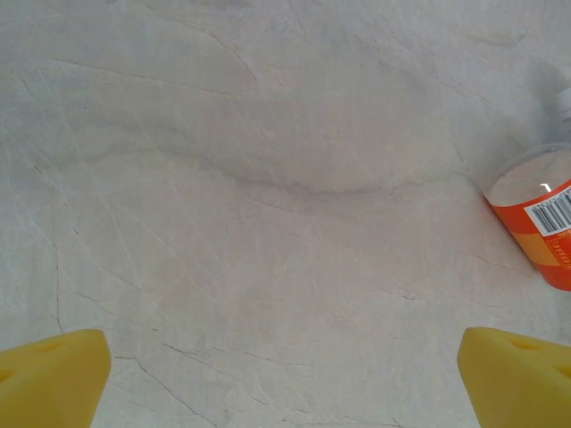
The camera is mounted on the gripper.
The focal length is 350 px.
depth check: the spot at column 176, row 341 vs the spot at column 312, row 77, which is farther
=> the spot at column 312, row 77
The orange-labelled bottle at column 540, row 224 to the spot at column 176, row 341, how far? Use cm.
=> 23.3cm
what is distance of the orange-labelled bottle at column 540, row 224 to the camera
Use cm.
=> 21.9cm
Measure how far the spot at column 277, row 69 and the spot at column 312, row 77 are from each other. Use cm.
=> 2.5cm
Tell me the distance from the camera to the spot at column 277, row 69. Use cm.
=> 23.4cm
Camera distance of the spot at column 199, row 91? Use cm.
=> 21.8cm
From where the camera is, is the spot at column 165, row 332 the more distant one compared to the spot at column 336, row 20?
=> nope
